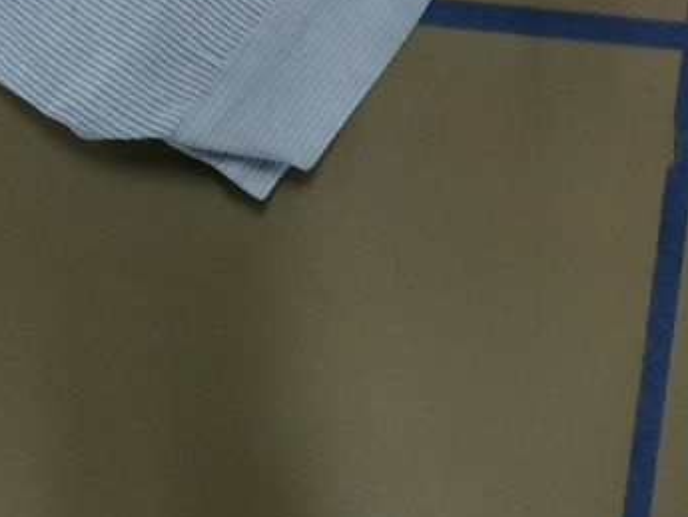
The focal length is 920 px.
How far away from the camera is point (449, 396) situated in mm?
337

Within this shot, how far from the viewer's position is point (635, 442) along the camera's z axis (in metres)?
0.34

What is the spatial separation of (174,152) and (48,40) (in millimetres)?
58

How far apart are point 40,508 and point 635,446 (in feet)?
0.71

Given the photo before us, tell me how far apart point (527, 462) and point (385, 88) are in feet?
0.47

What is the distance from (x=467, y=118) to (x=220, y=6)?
9.6cm

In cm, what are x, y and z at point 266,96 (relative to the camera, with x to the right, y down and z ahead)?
(-2.7, -5.6, 31.8)

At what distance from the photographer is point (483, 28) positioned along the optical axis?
324 millimetres

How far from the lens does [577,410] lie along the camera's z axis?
0.34 metres

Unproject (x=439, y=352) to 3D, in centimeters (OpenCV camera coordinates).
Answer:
(3.5, 3.4, 33.5)

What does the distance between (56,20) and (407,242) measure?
0.479 feet

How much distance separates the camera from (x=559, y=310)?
0.33m

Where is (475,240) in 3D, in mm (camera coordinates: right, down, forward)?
(47, -7, 331)

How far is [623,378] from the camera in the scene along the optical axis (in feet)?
1.10

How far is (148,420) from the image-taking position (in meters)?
0.34

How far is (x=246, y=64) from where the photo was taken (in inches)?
12.53

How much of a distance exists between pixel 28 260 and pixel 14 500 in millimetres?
88

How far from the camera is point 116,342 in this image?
0.34 m
